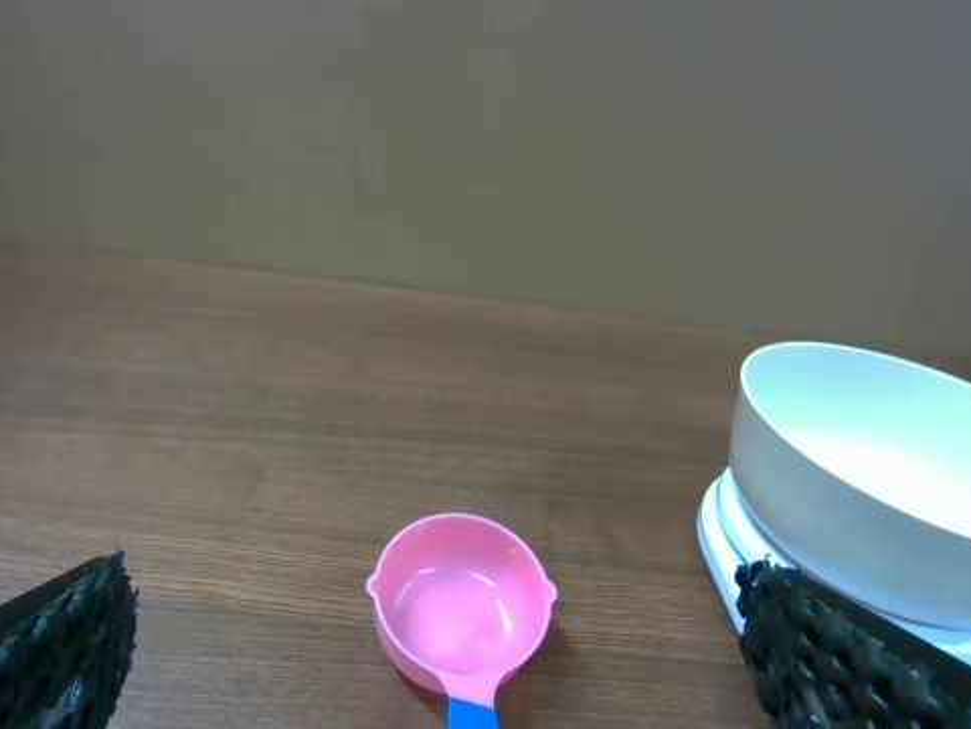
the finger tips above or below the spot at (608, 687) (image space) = above
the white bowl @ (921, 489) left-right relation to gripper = right
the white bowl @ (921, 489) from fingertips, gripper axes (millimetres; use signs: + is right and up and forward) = (+261, -149, +225)
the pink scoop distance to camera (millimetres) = 301
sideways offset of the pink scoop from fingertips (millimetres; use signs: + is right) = +5
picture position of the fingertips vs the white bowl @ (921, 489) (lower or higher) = lower
